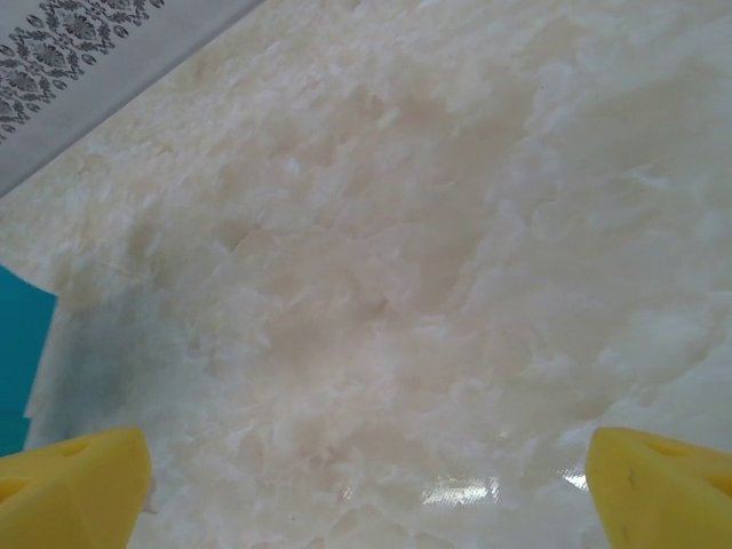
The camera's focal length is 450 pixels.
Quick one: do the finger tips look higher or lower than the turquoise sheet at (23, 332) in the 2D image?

Lower

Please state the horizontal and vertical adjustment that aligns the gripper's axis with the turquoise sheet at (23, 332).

25.3 centimetres left, then 10.6 centimetres down

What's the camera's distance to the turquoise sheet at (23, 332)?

Roughly 32.8 centimetres

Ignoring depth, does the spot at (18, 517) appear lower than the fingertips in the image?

Yes

